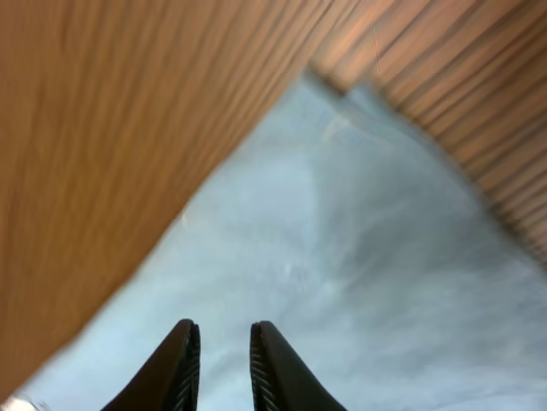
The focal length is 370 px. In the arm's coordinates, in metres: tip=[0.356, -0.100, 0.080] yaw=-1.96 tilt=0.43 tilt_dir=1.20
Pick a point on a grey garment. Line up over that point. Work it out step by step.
Grey garment: pixel (336, 240)
Going straight down, the gripper lands at: (305, 207)
Offset right in the image ≈ 0.016 m
Offset up in the image ≈ -0.013 m
Image right, in the arm's axes = (cos(yaw), sin(yaw)) = (cos(-1.96), sin(-1.96)) = (-0.379, -0.925)
Image up, in the arm's axes = (-sin(yaw), cos(yaw)) = (0.925, -0.379)
Move = offset right · image right + offset up · image up = 0.016 · (-0.379, -0.925) + (-0.013) · (0.925, -0.379) = (-0.018, -0.010) m
Goal = tip + move = (0.356, -0.100) + (-0.018, -0.010) = (0.338, -0.110) m
Distance to move = √((-0.018)² + (-0.010)²) = 0.021 m
Lined up before moving (within 0.02 m)? 0.021 ≥ 0.02, so no
